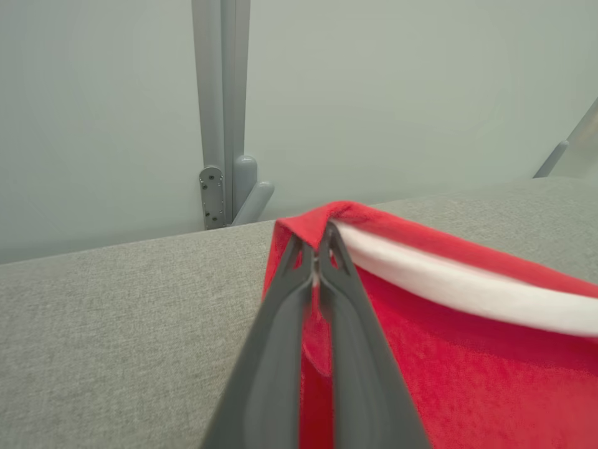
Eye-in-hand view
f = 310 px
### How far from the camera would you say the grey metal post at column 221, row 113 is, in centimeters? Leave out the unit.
43

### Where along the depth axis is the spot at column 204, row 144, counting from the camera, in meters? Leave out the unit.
0.45

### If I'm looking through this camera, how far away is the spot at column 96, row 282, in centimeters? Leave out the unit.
17

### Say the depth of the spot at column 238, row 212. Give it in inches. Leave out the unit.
22

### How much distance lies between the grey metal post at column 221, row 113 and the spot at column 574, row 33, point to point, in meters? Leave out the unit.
0.72

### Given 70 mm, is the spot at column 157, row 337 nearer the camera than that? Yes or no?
no

